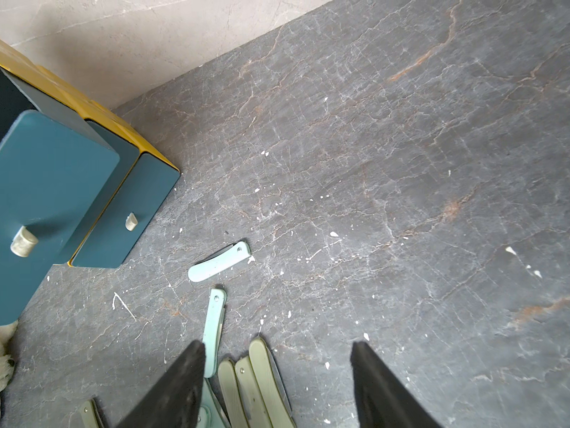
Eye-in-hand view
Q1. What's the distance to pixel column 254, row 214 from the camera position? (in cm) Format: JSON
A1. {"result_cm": 33}

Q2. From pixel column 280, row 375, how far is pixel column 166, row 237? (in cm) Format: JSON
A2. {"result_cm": 25}

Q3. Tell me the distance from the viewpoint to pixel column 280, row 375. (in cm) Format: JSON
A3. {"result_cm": 27}

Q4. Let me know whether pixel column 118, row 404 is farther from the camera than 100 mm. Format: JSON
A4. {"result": true}

